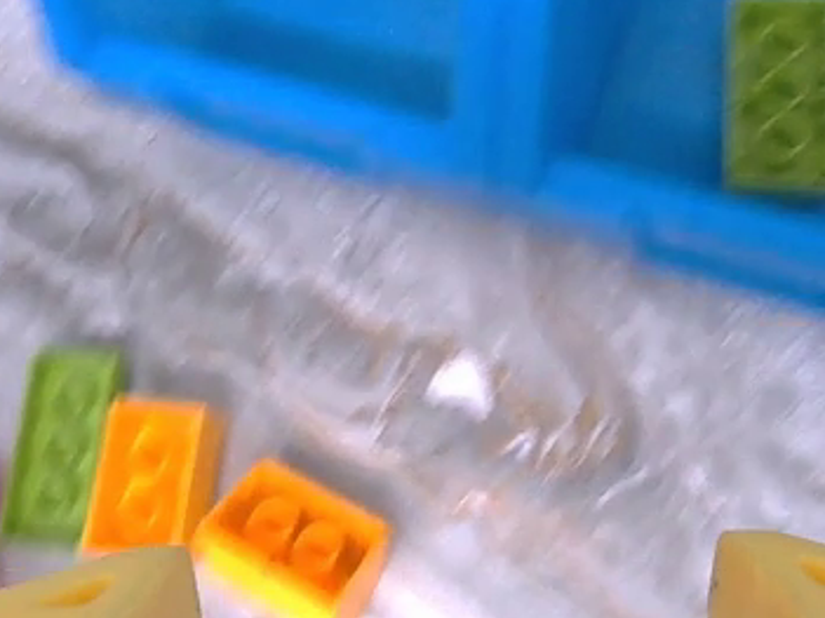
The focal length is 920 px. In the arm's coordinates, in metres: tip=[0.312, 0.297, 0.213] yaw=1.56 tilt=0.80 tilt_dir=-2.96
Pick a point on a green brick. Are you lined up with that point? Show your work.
Green brick: at (783, 88)
Going straight down, the gripper lands at: (580, 564)
Error right in the picture ≈ 0.073 m
Error up in the picture ≈ 0.136 m
Picture right, in the arm's axes = (cos(yaw), sin(yaw)) = (cos(1.56), sin(1.56)) = (0.011, 1.000)
Picture up, in the arm's axes = (-sin(yaw), cos(yaw)) = (-1.000, 0.011)
Move = error right * picture right + error up * picture up = 0.073 * (0.011, 1.000) + 0.136 * (-1.000, 0.011) = (-0.135, 0.074) m
Target = tip + move = (0.312, 0.297) + (-0.135, 0.074) = (0.177, 0.371) m
Distance to move = sqrt((-0.135)^2 + 0.074^2) = 0.154 m
Lined up (within 0.02 m)? 0.154 >= 0.02, so no
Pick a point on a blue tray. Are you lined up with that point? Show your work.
Blue tray: at (511, 22)
Going straight down, the gripper lands at: (580, 564)
Error right in the picture ≈ -0.001 m
Error up in the picture ≈ 0.122 m
Picture right, in the arm's axes = (cos(yaw), sin(yaw)) = (cos(1.56), sin(1.56)) = (0.011, 1.000)
Picture up, in the arm's axes = (-sin(yaw), cos(yaw)) = (-1.000, 0.011)
Move = error right * picture right + error up * picture up = -0.001 * (0.011, 1.000) + 0.122 * (-1.000, 0.011) = (-0.122, 0.000) m
Target = tip + move = (0.312, 0.297) + (-0.122, 0.000) = (0.190, 0.297) m
Distance to move = sqrt((-0.122)^2 + 0.000^2) = 0.122 m
Lined up (within 0.02 m)? 0.122 >= 0.02, so no
